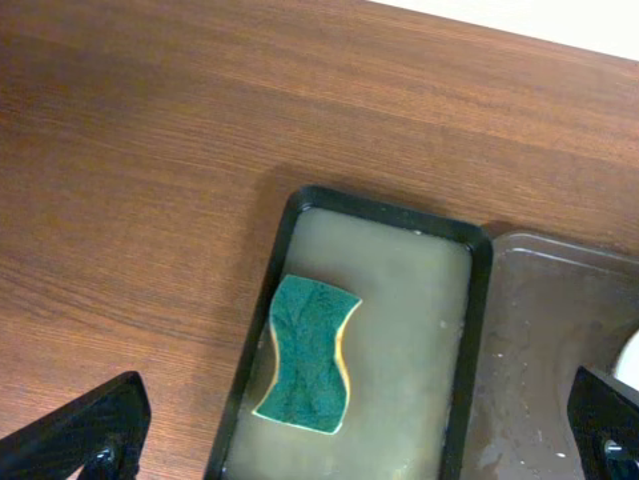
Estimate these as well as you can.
When you look at this picture and think about how far things are from the camera, which would you say is nearer, point (x=585, y=23) or point (x=482, y=312)?
=> point (x=482, y=312)
Give me the depth of point (x=505, y=258). (in cm) Just the number.
=> 40.7
Please tell me the depth of point (x=537, y=43) as seen from the camera. (in cm) Just the number.
=> 49.4
distance camera point (x=389, y=122)
(in cm) Just the number.
=> 45.9
How far away from the viewer does point (x=369, y=204) sit? (in cm) Just the number.
=> 40.0
